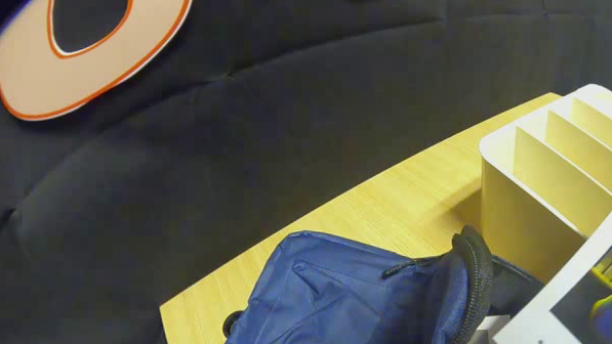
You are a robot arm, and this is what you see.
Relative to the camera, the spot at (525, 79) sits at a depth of 59.6cm.
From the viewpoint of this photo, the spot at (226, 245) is 50.4cm away.
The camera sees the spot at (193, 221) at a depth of 45.4cm.
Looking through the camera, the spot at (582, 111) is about 37.4cm away.
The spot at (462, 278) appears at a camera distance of 12.4cm.
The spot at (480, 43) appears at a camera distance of 50.1cm.
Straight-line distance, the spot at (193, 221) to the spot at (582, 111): 62.1cm.
